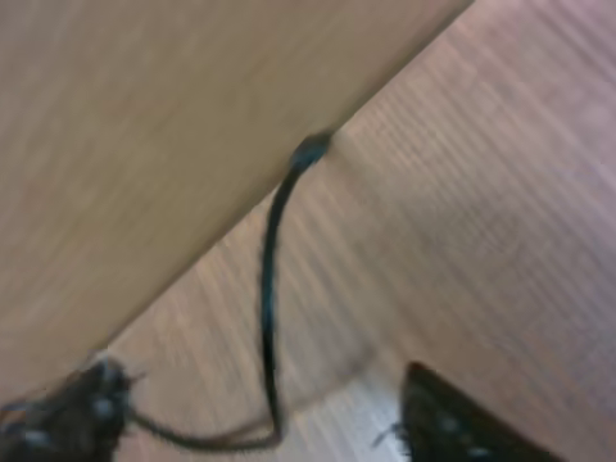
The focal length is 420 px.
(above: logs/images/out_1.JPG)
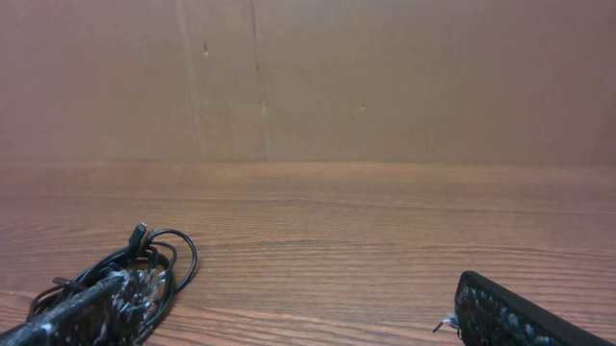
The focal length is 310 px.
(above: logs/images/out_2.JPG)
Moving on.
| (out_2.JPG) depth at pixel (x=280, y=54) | 57cm |
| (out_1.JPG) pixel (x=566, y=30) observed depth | 15cm |
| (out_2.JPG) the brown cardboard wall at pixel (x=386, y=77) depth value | 56cm |
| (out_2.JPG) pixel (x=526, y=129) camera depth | 56cm |
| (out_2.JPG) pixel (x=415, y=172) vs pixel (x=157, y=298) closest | pixel (x=157, y=298) |
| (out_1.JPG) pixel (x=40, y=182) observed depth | 12cm |
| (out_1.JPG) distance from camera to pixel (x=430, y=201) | 16cm |
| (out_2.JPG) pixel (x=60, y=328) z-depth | 6cm |
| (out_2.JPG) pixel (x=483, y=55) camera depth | 52cm |
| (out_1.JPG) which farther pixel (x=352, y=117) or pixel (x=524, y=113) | pixel (x=352, y=117) |
